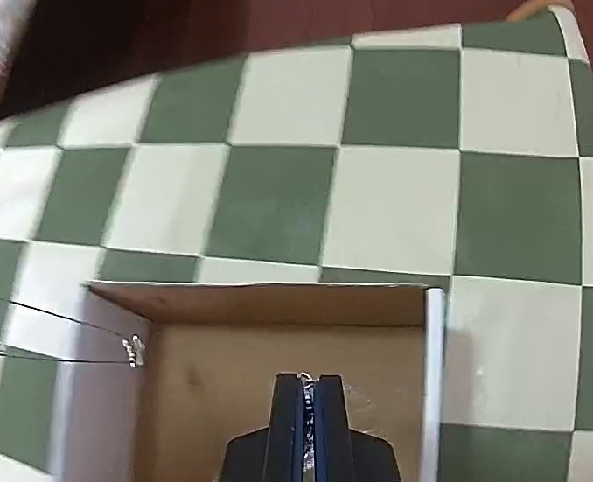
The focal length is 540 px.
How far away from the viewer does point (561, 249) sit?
0.280 m

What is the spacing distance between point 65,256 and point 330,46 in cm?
24.3

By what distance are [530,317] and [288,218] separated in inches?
6.08

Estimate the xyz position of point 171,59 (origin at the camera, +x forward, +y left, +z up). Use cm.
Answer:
(102.9, 25.2, 36.7)

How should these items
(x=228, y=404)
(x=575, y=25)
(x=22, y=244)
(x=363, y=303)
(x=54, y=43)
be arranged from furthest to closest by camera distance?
1. (x=54, y=43)
2. (x=22, y=244)
3. (x=575, y=25)
4. (x=228, y=404)
5. (x=363, y=303)

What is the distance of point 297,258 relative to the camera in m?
0.319

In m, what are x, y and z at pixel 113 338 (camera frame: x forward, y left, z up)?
(0.287, 0.103, -0.054)

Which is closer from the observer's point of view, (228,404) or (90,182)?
(228,404)

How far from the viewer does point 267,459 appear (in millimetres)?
90

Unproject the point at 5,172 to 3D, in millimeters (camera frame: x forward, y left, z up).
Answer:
(414, 250, 59)

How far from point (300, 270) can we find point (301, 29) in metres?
0.781

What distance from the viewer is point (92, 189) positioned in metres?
0.379

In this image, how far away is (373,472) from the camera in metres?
0.087

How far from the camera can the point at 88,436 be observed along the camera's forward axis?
25.8cm

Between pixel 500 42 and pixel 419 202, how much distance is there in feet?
0.449

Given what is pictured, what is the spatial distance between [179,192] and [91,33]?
98.2 cm

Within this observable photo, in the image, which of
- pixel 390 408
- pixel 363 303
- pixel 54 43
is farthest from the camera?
pixel 54 43

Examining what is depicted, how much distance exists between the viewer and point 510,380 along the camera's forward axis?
0.264m

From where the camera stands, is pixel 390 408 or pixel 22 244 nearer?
pixel 390 408

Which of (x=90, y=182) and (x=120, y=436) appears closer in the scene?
(x=120, y=436)

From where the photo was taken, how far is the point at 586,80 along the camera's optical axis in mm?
313

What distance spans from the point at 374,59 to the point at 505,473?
27.5 cm

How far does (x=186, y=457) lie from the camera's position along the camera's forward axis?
291 millimetres
